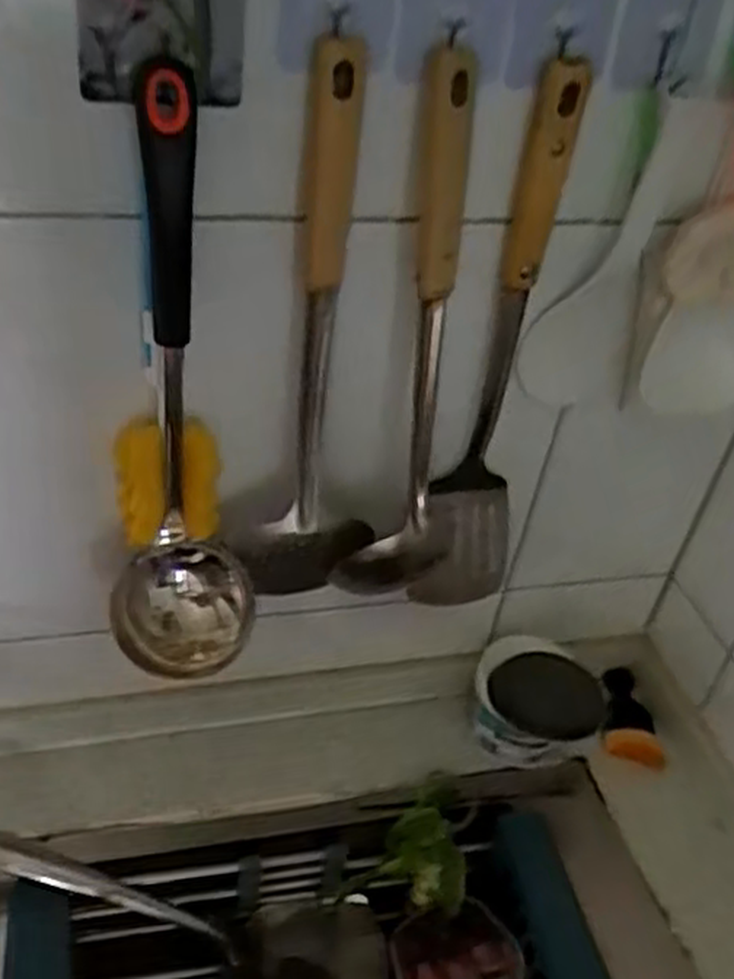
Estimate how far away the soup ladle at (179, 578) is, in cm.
48.3
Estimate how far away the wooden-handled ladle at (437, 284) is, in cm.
52.0
